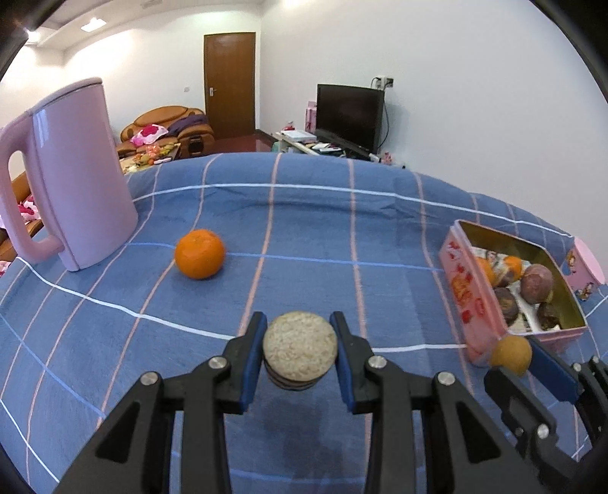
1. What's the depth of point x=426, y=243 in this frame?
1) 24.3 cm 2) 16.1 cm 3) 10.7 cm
1
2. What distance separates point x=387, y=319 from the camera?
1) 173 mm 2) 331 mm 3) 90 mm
1
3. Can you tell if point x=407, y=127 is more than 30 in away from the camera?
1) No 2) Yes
2
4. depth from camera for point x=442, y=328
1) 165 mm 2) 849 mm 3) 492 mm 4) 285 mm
1
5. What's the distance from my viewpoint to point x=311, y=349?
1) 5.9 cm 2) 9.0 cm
2
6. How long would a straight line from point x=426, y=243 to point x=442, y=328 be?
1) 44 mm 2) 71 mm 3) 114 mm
3
